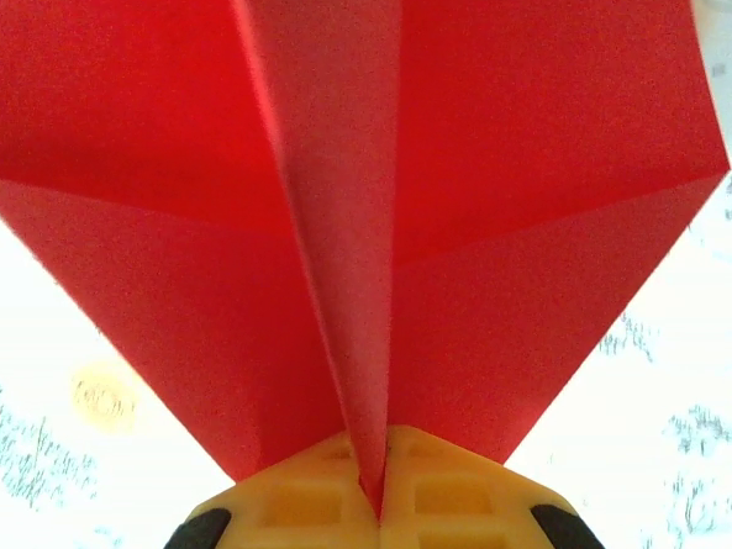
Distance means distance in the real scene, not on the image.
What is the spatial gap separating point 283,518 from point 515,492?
3.1 cm

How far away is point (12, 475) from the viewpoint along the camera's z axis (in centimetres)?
19.7

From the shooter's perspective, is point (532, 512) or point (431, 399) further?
point (431, 399)

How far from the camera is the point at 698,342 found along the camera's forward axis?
139 mm

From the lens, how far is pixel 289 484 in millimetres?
70

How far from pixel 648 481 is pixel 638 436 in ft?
0.055

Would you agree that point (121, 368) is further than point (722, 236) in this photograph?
Yes

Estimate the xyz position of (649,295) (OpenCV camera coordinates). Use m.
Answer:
(0.082, 0.006, 0.138)

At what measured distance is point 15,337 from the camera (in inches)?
7.10

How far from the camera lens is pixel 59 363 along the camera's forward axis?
0.180 meters

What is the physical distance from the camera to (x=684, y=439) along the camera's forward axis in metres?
0.146

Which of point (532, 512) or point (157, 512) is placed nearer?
point (532, 512)

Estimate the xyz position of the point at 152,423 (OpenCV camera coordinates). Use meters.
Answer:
(-0.079, 0.055, 0.179)

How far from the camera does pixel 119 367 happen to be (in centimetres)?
17.5

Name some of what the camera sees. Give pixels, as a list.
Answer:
- paper plane [369,157]

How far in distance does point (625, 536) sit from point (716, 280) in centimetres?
8.9

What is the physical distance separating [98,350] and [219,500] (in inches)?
5.29

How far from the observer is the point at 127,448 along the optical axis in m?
0.184
